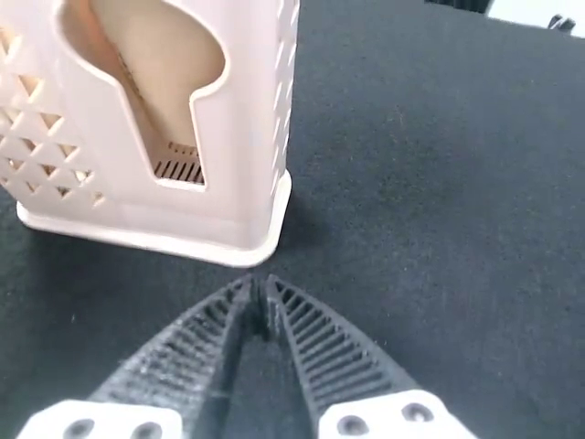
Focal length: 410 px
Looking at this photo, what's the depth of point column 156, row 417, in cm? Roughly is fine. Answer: About 8 cm
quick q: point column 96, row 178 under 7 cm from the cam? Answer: No
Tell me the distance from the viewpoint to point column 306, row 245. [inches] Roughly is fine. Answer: About 9 in
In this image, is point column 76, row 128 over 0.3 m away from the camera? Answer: No
